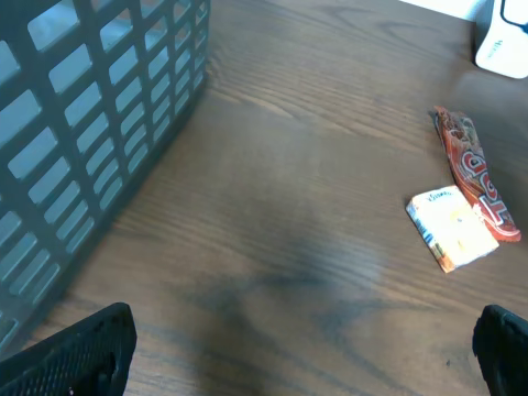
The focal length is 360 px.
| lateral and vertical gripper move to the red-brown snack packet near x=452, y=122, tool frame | Right 18 centimeters, then down 3 centimeters. |
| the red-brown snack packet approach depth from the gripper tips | 35 centimeters. |
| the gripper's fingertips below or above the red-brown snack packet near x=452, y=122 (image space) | Below. |
